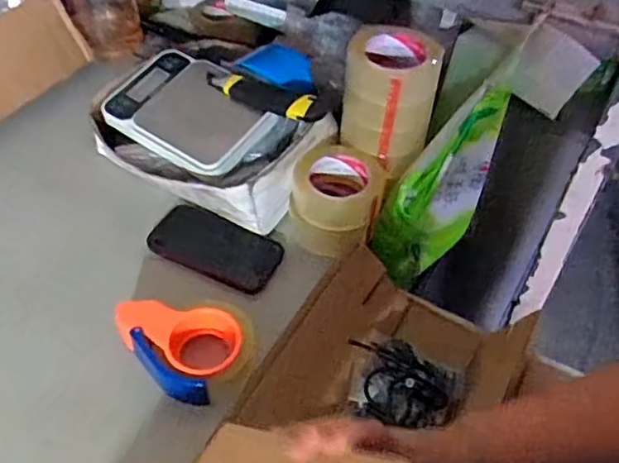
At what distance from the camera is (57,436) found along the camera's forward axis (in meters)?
0.631

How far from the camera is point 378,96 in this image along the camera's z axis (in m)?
0.749

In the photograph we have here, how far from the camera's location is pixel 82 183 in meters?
0.854

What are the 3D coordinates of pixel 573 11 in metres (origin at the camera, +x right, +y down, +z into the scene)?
(0.269, -0.224, 0.636)

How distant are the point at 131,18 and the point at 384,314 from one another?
72.9cm

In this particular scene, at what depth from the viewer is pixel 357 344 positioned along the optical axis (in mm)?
732

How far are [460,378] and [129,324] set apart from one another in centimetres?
37.0

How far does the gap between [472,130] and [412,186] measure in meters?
0.098

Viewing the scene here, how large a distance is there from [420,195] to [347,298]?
0.507 ft

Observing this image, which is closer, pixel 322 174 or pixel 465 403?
pixel 465 403

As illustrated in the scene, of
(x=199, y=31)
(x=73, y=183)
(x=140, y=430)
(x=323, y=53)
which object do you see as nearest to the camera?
(x=140, y=430)

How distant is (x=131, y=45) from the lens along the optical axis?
112.8 centimetres

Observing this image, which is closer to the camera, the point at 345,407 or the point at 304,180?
the point at 345,407

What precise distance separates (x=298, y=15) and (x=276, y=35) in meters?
0.070

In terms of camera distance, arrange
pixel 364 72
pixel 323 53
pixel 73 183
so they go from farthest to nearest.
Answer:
pixel 323 53, pixel 73 183, pixel 364 72

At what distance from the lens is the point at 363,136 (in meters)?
0.813

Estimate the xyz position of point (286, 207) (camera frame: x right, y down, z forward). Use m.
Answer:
(-0.029, -0.031, 0.801)

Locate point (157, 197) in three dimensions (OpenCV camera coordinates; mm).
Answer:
(-201, -45, 829)

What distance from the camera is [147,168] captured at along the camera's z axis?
80.7 cm

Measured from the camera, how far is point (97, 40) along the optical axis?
1075 mm

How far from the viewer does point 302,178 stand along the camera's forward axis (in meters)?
0.790

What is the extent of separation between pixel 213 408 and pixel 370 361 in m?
0.185

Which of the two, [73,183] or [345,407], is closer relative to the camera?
[345,407]
